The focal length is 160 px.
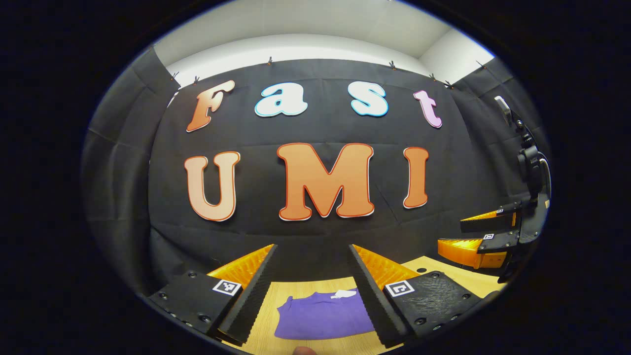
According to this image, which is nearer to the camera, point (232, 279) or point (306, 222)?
point (232, 279)

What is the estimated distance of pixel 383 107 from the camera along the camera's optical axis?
66.7cm

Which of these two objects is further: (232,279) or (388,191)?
(388,191)

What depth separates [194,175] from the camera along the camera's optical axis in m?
0.582

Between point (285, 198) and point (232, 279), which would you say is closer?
point (232, 279)

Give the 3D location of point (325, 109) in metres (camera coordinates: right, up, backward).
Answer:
(0.048, 0.378, -0.648)

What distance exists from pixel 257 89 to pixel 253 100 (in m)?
0.082

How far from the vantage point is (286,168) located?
1.974 feet

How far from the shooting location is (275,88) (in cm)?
64.5

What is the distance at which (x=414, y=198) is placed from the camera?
0.644 metres

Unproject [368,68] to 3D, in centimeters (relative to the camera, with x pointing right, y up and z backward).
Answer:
(32.9, 80.2, -69.7)

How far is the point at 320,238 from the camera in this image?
2.000ft

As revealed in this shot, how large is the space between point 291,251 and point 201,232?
0.438m

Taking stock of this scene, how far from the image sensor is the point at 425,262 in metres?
0.643

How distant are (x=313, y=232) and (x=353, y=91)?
30.72 inches

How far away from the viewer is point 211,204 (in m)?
0.578

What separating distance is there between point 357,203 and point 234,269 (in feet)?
1.898
